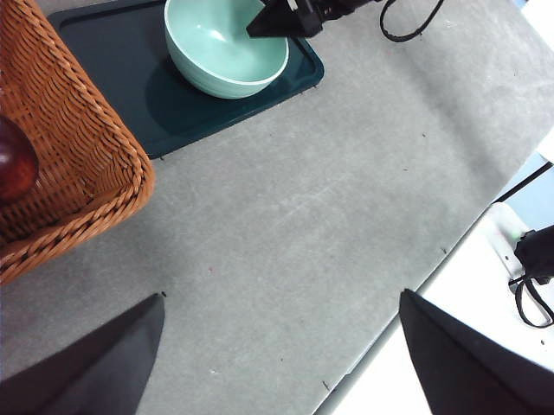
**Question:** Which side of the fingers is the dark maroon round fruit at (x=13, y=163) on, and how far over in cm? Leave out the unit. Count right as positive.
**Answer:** -17.0

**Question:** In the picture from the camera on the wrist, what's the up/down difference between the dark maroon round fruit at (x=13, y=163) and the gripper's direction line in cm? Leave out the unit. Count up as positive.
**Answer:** 1.0

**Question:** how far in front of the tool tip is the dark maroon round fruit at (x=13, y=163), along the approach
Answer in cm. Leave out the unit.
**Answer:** 13.7

